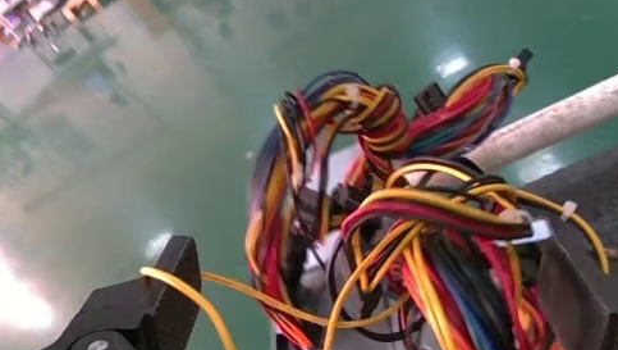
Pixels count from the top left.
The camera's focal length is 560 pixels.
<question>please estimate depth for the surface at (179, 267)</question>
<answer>0.136 metres.</answer>
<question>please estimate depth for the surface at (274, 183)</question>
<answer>0.245 metres.</answer>
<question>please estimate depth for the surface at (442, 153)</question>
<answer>0.304 metres.</answer>
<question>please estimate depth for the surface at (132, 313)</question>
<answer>0.115 metres.</answer>
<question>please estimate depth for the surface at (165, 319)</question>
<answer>0.122 metres.</answer>
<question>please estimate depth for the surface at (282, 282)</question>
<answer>0.264 metres.</answer>
